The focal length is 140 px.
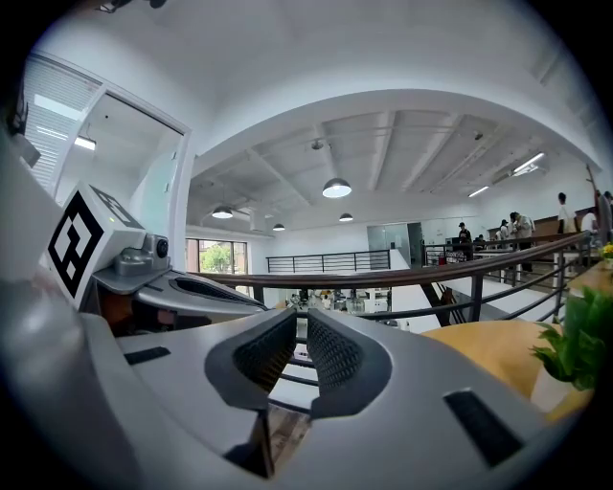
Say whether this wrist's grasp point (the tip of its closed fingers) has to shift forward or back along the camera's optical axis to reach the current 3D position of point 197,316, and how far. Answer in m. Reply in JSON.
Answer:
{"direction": "back", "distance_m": 0.026}

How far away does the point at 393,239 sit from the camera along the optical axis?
546.8 cm

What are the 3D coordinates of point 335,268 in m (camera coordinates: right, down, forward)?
(1.289, 1.071, 5.749)

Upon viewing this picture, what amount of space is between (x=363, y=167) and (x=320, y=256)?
3655 mm

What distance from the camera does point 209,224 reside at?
14.333ft

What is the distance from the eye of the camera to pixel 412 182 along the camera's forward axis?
4296 millimetres

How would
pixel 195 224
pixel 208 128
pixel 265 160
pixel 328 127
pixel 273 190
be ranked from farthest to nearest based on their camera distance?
pixel 273 190 > pixel 195 224 > pixel 265 160 > pixel 328 127 > pixel 208 128

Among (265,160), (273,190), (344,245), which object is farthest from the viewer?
(344,245)

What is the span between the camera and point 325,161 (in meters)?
3.59

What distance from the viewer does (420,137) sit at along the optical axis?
2.49 metres

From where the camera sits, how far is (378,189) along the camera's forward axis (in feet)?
17.88

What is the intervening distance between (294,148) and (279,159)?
0.53 metres

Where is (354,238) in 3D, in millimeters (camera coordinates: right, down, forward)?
(2035, -136, 5602)

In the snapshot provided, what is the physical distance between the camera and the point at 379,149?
310.8 cm

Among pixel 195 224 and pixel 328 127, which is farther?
pixel 195 224

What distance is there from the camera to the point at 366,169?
417.0 centimetres

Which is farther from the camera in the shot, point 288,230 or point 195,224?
point 288,230

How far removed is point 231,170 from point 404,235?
670.3 cm

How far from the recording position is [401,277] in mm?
618

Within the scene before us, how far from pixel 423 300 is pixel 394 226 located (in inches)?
143.42

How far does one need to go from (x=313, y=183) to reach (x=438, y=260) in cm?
543.9

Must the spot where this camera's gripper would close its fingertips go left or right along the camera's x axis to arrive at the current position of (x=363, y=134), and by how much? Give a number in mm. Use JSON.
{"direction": "right", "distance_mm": 1367}

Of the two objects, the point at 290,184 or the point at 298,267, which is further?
the point at 298,267

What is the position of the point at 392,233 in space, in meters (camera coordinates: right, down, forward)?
(3.677, -0.342, 5.483)

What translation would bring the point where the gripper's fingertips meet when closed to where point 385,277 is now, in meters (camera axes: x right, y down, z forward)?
(0.408, 0.119, 0.541)

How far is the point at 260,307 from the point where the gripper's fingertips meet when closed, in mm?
34

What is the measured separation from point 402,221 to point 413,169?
2100 mm
